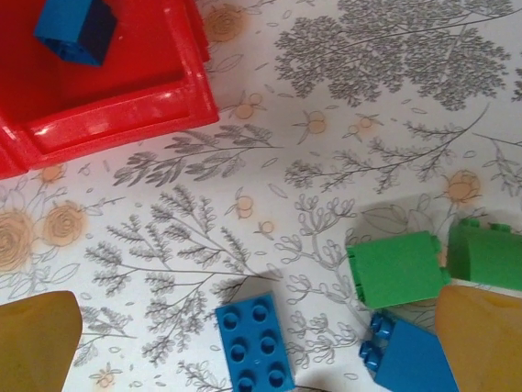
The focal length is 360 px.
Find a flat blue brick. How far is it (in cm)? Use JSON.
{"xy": [253, 341], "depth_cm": 18.6}
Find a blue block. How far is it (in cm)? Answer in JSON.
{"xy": [412, 355], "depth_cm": 16.5}
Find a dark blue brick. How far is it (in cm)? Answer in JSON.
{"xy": [75, 23], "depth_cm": 22.4}
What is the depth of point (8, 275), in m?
0.231
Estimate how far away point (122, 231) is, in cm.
22.8
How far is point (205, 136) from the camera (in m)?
0.235
